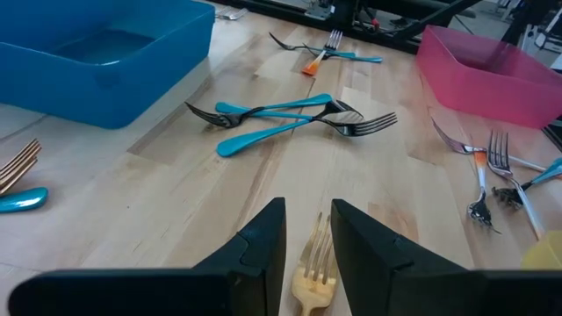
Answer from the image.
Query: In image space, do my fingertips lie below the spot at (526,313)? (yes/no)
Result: no
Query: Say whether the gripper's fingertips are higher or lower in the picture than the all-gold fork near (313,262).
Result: higher
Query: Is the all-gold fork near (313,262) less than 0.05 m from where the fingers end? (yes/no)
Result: no
